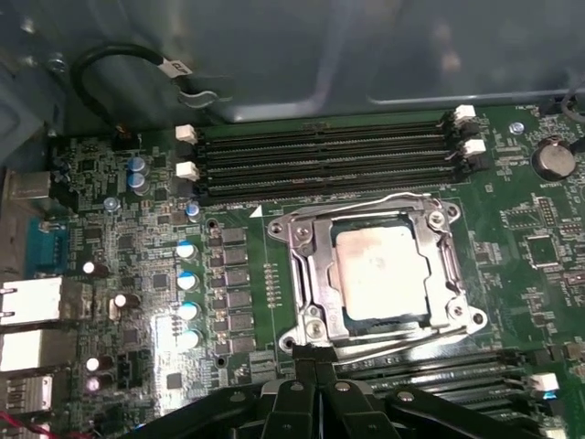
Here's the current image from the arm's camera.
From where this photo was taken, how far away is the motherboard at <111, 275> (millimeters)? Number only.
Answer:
176
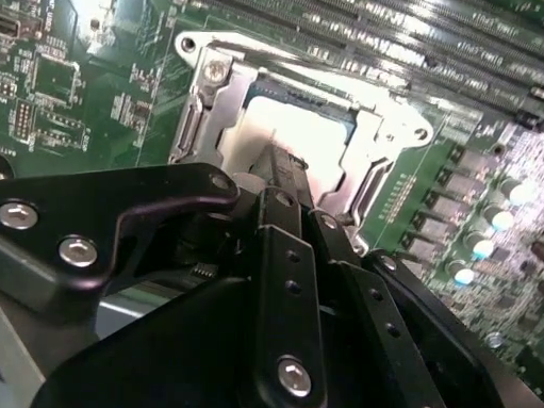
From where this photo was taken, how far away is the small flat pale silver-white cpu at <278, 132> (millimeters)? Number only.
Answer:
159
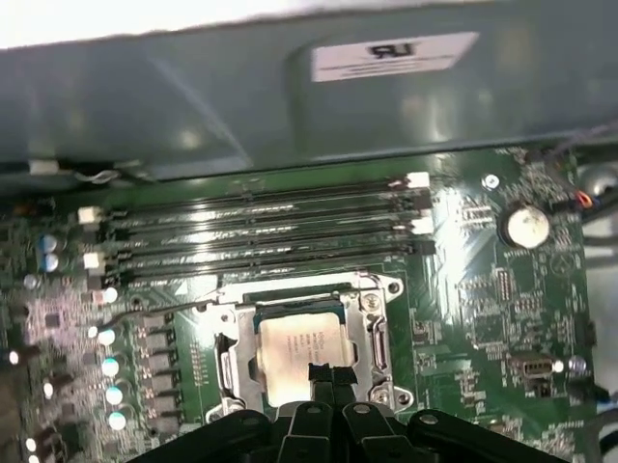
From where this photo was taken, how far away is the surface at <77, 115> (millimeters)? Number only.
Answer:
97
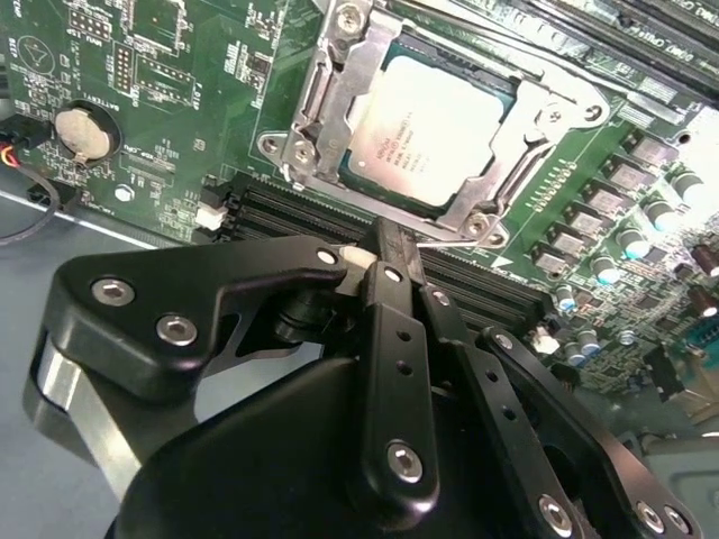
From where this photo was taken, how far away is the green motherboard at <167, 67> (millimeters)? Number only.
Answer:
151
